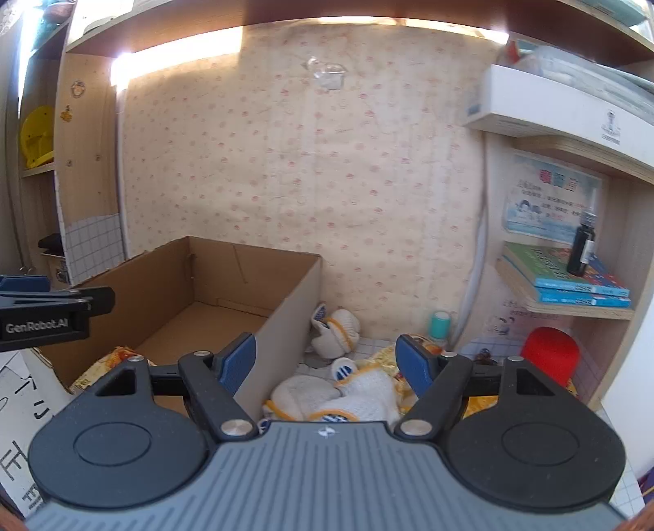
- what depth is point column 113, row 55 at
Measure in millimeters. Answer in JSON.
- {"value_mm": 323}
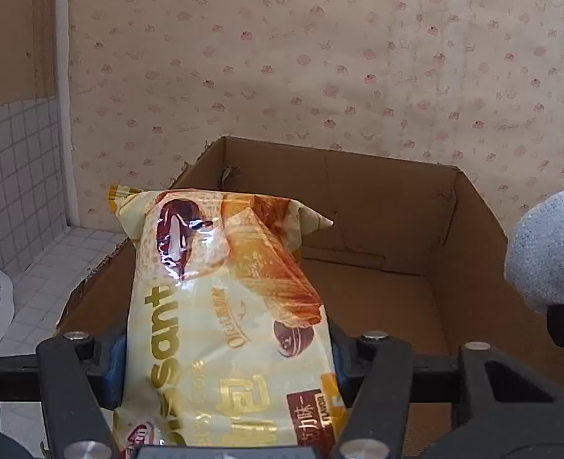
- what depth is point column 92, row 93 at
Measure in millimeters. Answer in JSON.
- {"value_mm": 404}
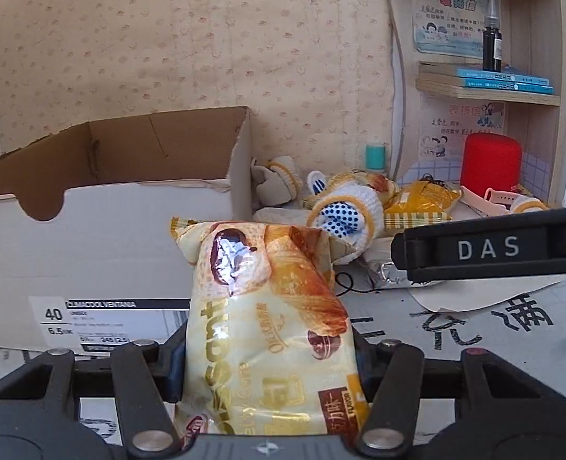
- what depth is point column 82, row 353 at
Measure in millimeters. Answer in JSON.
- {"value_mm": 234}
